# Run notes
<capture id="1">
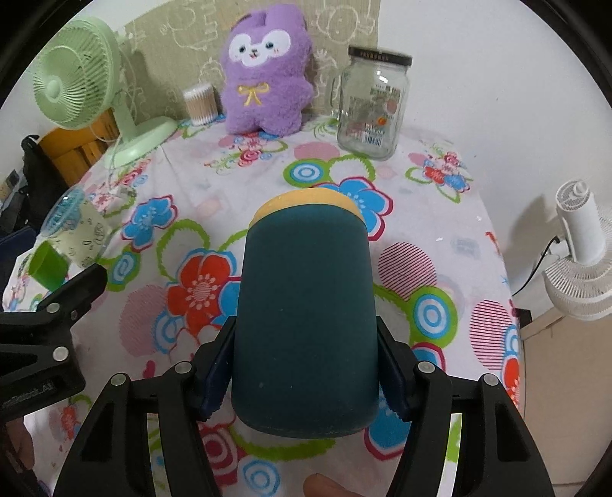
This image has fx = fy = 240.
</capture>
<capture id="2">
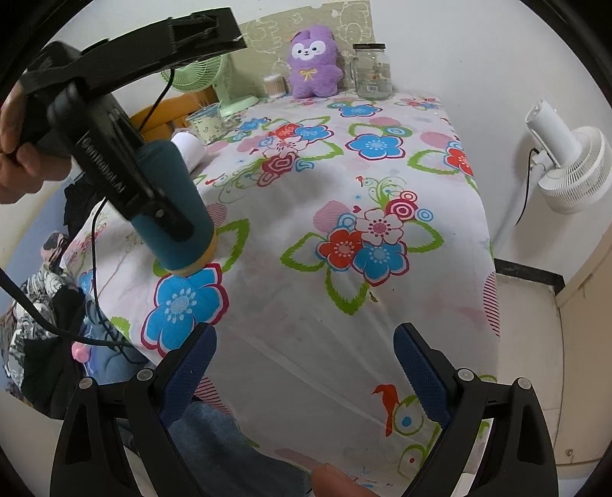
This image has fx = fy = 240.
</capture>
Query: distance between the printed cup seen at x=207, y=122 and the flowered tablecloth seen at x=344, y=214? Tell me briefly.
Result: Approximately 36.8 cm.
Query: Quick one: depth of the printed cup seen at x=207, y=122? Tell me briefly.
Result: About 37.7 cm from the camera.
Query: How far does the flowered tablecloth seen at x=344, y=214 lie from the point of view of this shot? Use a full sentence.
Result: The camera is 20.3 cm from the flowered tablecloth seen at x=344, y=214.
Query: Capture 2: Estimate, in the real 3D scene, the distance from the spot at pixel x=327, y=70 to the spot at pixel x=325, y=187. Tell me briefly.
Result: Estimated: 44.6 cm.
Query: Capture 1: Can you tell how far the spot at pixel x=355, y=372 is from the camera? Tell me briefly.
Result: Somewhere near 7.6 cm.
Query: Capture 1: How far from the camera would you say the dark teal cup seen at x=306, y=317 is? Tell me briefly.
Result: Somewhere near 8.2 cm.
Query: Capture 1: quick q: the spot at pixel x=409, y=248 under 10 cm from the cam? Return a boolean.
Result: False
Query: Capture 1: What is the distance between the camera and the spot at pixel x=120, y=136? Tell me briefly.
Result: It's 29.6 cm away.
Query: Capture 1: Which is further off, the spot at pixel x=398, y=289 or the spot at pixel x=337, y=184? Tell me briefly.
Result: Probably the spot at pixel x=337, y=184.
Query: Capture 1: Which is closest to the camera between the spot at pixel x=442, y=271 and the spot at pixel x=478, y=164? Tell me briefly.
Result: the spot at pixel x=442, y=271
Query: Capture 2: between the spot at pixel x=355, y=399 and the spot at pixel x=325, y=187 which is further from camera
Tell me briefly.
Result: The spot at pixel x=325, y=187 is deeper.
